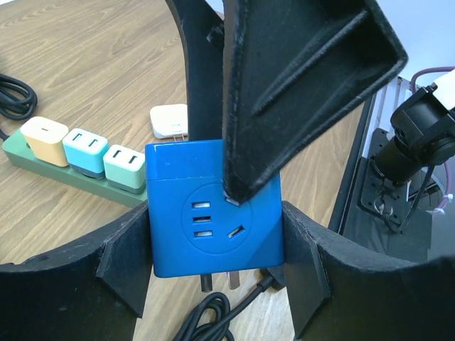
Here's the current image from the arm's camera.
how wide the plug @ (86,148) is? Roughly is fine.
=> 4 cm
